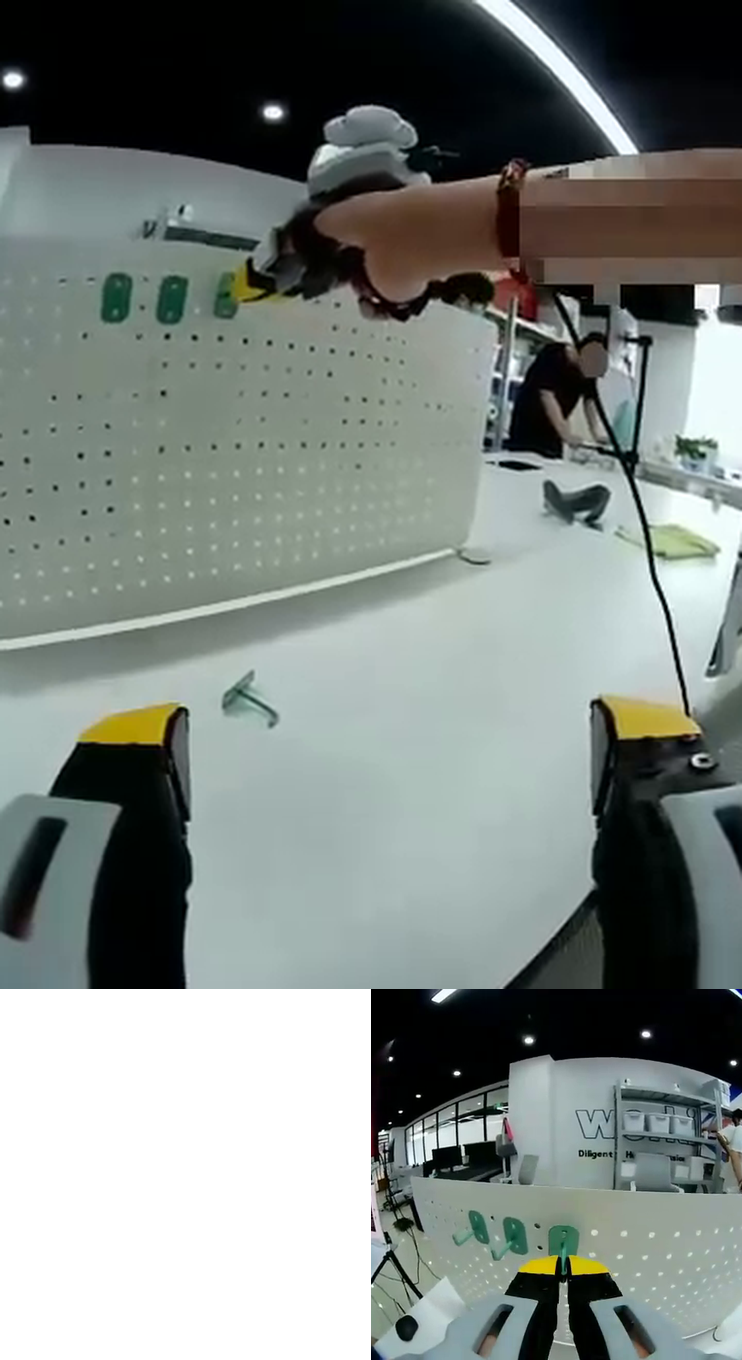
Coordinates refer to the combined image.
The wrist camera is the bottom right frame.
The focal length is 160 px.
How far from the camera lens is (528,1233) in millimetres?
148

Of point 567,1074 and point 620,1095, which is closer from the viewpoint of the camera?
point 620,1095

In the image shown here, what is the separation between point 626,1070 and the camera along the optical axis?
6.622 feet

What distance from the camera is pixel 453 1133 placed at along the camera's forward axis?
12.265ft

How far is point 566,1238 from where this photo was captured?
0.423 feet

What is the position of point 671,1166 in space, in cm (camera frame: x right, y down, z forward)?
(152.5, -12.2, 177.5)

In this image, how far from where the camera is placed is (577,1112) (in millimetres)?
2385

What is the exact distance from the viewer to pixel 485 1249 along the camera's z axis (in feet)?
0.581

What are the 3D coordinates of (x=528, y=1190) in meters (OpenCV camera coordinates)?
(-0.024, 0.013, 0.137)

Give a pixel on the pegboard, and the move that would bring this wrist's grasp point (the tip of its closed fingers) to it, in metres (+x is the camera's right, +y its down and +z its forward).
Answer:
[677,1251], offset (0.097, 0.013, -0.015)

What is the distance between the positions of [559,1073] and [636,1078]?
4.042 ft

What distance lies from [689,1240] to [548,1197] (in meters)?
0.137

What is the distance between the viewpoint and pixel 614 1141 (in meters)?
2.333

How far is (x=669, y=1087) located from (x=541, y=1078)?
6.663 feet

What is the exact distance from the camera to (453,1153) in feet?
7.797

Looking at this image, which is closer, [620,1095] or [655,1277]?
[655,1277]

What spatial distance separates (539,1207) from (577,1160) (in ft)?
8.059

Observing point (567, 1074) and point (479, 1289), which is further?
point (567, 1074)
